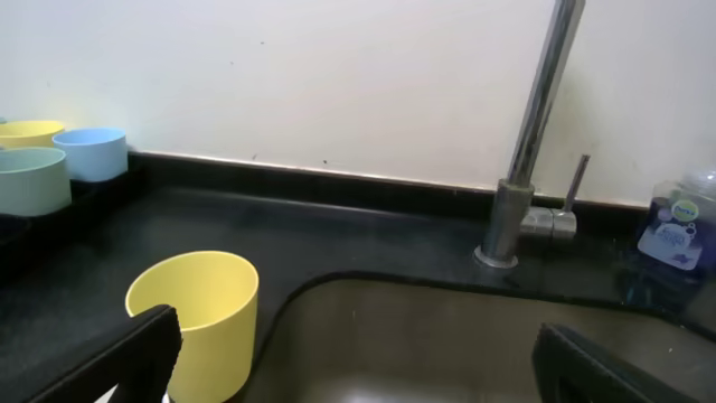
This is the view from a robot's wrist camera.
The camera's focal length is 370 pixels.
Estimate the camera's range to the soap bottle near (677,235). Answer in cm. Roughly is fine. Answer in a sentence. The soap bottle near (677,235) sits 42 centimeters from the camera.
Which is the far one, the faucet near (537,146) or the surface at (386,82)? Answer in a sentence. Of the faucet near (537,146) and the surface at (386,82), the one farther from the camera is the surface at (386,82).
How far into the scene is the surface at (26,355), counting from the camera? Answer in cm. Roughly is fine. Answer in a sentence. The range from the camera to the surface at (26,355) is 27 centimeters.
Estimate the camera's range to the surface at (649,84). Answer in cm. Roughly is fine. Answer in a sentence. The camera sees the surface at (649,84) at a depth of 44 centimeters.
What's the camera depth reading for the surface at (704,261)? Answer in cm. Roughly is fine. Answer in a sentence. The camera is separated from the surface at (704,261) by 42 centimeters.
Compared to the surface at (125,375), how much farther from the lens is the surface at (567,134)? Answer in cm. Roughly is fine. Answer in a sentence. The depth gap between the surface at (125,375) and the farther surface at (567,134) is 40 centimeters.
